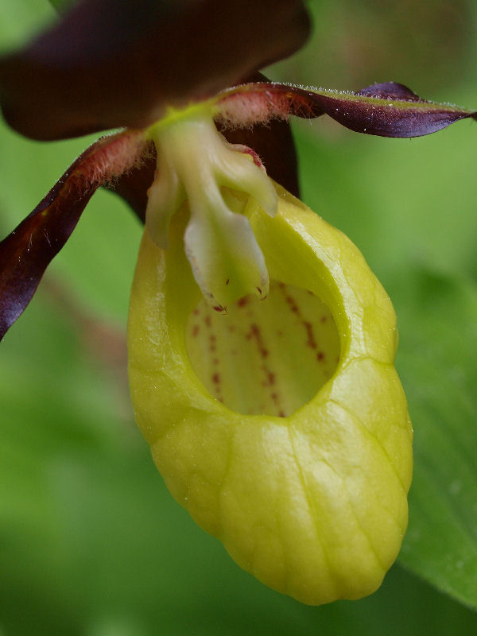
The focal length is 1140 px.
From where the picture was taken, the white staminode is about 7.6 cm away.
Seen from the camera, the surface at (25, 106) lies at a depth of 7.0 cm.
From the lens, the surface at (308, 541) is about 7.0 cm away.
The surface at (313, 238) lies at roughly 7.8 cm from the camera.
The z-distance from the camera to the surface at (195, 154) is 7.6 cm.
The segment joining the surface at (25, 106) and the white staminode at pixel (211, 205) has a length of 1.4 cm.
